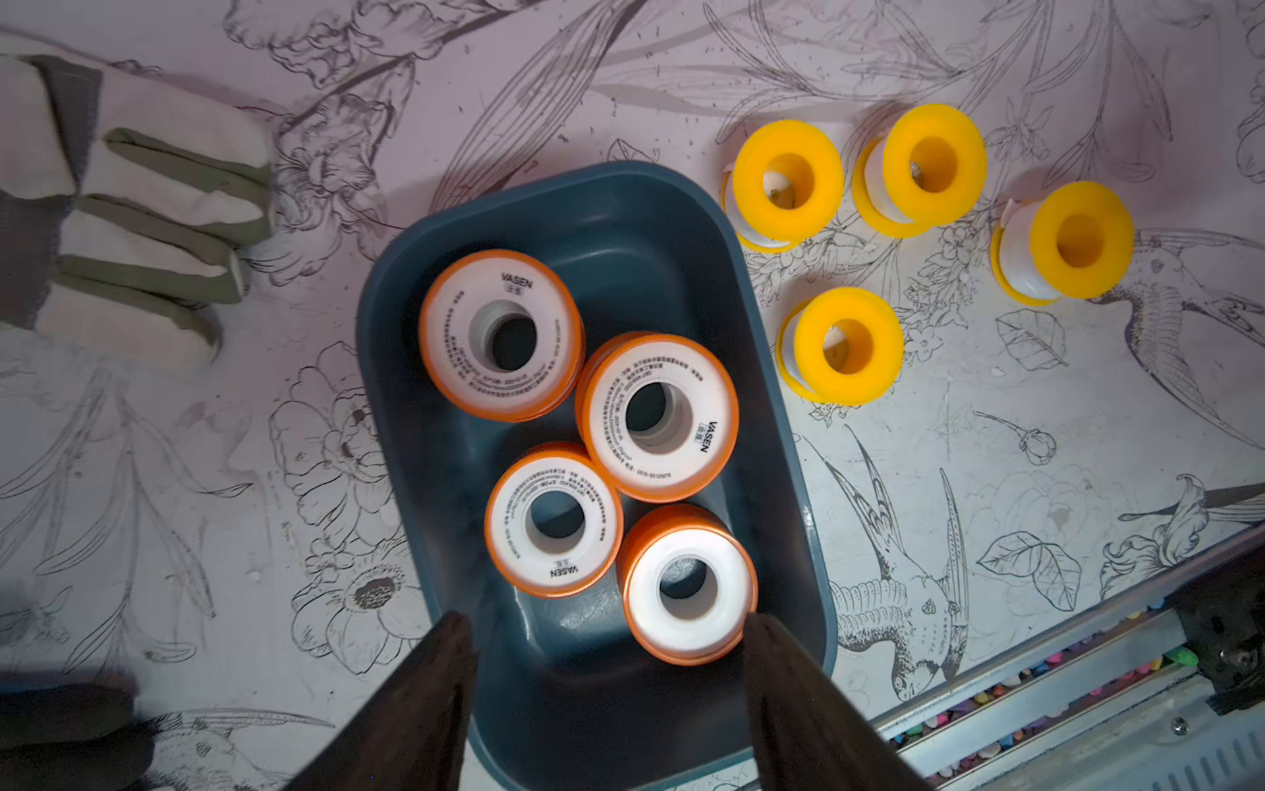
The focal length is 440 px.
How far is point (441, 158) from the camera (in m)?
0.249
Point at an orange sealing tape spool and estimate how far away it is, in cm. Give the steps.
Position in the image: (498, 287)
Edge pixels: (421, 311), (581, 360)
Span in pixels = sqrt((581 - 421)^2 + (360 - 311)^2) = 167 px
Real span ≈ 7.3 cm
Distance from the camera = focal length * real span / span in pixels = 440 * 7.3 / 167 = 19.2 cm
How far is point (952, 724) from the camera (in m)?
0.264
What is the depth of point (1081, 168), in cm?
26.3
